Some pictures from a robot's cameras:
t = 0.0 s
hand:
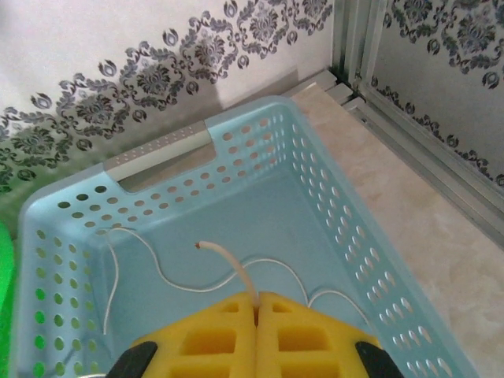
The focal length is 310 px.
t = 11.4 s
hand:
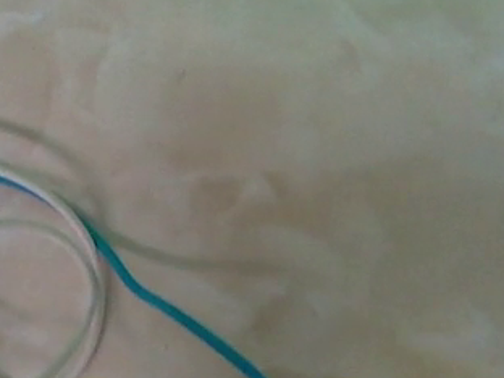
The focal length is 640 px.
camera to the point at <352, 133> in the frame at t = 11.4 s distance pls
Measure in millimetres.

About 108 mm.

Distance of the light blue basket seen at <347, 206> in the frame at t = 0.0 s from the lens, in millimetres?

About 184 mm from the camera.

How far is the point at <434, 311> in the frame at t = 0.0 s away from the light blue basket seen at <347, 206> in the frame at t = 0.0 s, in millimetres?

Just about 69 mm.

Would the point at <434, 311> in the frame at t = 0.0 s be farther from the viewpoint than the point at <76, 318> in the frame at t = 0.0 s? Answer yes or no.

no

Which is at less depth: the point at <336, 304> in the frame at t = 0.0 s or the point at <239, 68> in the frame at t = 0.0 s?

The point at <336, 304> in the frame at t = 0.0 s is closer to the camera.

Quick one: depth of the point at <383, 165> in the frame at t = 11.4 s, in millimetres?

Roughly 106 mm from the viewpoint.

